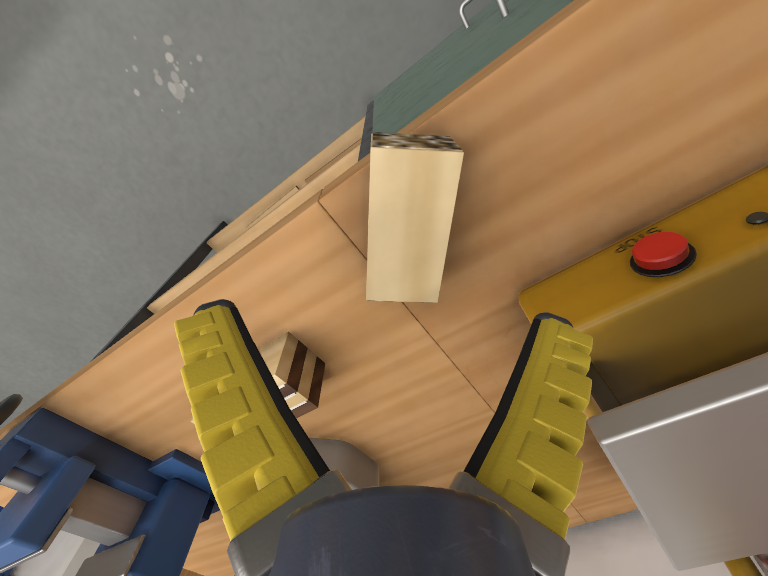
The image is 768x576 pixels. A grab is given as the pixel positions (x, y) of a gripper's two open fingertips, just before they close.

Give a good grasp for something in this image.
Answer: [[352, 213], [457, 217]]

